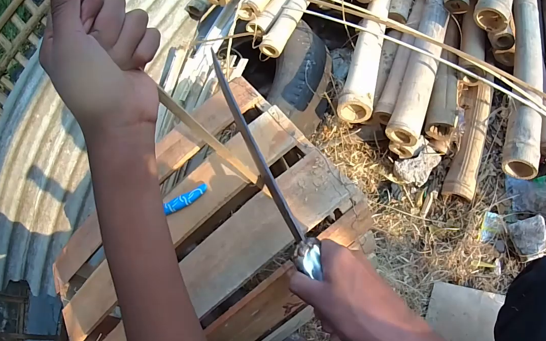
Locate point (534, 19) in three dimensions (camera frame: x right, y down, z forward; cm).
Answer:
(65.9, -45.5, 54.9)

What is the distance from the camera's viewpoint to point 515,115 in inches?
18.80

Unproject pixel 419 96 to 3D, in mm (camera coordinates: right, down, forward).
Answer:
(297, -163, 589)

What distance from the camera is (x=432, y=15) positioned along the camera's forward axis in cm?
64.9

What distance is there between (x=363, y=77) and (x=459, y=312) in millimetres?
562

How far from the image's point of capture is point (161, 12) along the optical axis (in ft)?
3.113

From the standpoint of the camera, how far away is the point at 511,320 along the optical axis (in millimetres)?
271

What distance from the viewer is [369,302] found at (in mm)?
228

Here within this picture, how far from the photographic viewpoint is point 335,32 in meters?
1.075

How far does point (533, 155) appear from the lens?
422 mm

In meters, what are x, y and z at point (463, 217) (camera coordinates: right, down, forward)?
(0.458, 0.105, 0.647)

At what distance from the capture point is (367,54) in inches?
24.20

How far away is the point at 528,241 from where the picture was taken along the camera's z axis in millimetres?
519

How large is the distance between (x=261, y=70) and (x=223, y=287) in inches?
34.55
